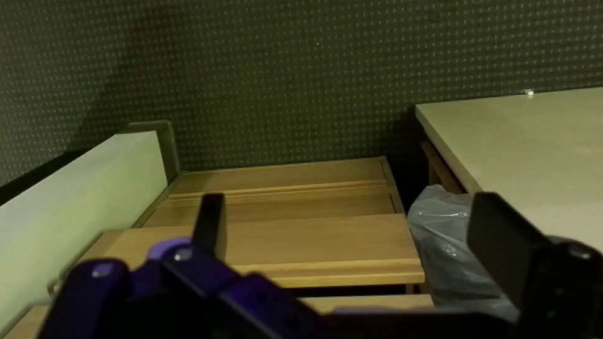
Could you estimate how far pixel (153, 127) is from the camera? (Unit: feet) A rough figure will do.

about 4 ft

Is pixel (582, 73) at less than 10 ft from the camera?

yes

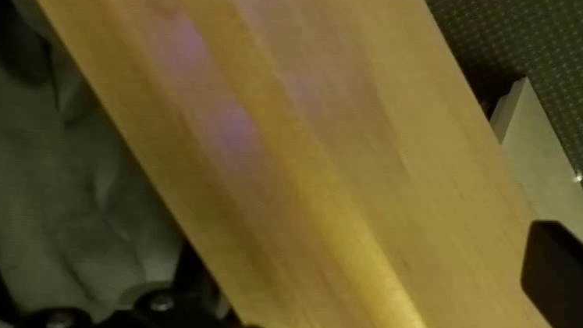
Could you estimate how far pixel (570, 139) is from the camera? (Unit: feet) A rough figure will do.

about 5 ft

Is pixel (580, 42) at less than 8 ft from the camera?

yes

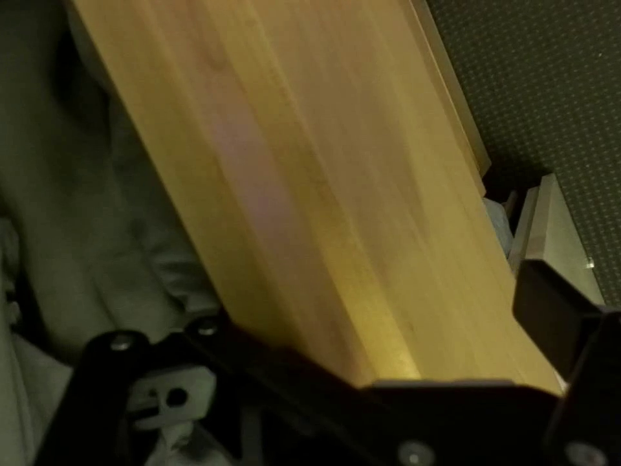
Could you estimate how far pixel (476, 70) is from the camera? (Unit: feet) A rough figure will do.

about 5 ft

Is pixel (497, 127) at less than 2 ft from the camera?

no

